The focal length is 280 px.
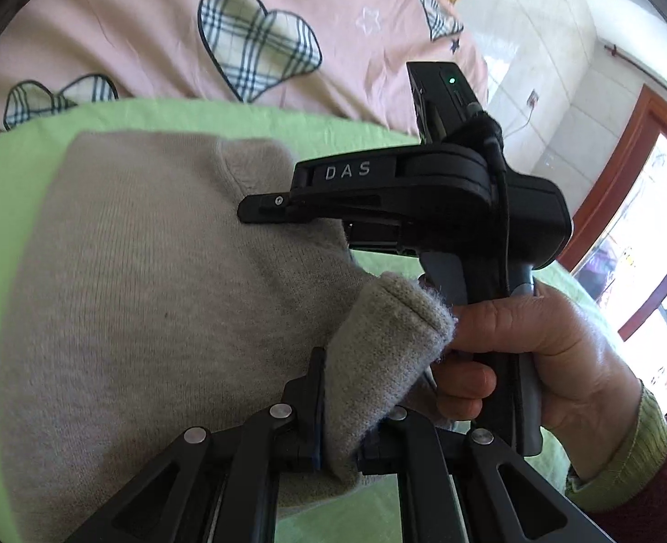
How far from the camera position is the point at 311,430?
0.073 metres

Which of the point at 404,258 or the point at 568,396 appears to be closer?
the point at 568,396

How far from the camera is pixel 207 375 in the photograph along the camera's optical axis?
111 millimetres

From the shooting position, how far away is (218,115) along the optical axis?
1.001 feet

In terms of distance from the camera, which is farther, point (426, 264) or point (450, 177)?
point (426, 264)

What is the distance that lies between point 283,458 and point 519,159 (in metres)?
1.809

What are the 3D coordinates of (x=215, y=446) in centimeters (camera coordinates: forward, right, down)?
(6.7, -3.6, 5.1)

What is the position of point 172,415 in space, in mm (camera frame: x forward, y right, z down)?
(96, -71, 62)

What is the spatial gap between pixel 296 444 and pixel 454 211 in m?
0.092

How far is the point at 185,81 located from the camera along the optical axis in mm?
276

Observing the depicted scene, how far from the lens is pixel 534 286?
0.099m

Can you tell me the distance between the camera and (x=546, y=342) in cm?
8.5

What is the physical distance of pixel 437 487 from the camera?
0.152 ft

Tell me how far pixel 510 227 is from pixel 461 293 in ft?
0.118

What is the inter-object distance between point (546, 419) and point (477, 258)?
0.282 ft

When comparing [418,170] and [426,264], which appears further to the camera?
[426,264]

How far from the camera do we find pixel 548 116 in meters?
1.106

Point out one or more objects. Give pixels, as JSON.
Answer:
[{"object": "pink quilt", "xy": [138, 38]}, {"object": "wood-framed glass door", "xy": [640, 206]}, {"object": "green sheet", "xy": [16, 160]}, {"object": "beige knit sweater", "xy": [138, 275]}]
